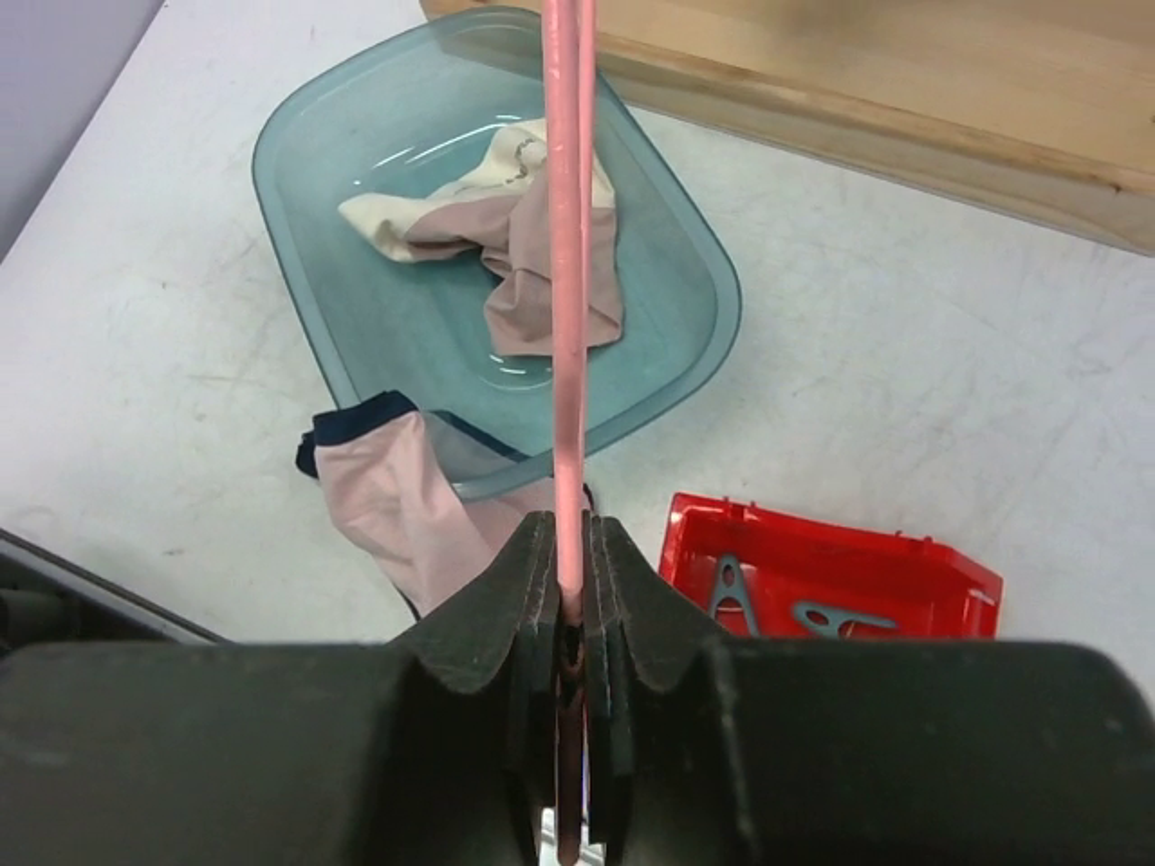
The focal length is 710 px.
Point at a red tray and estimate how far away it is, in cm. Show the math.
Location: (820, 578)
Opposite edges: (663, 554), (996, 617)
Span in pixels = sqrt((996 - 663)^2 + (617 - 554)^2) = 339 px
Physical span: about 17.9 cm
Depth = focal length * physical span / span in pixels = 710 * 17.9 / 339 = 37.5 cm
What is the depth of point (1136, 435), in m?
0.419
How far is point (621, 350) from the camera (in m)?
0.500
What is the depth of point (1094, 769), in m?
0.029
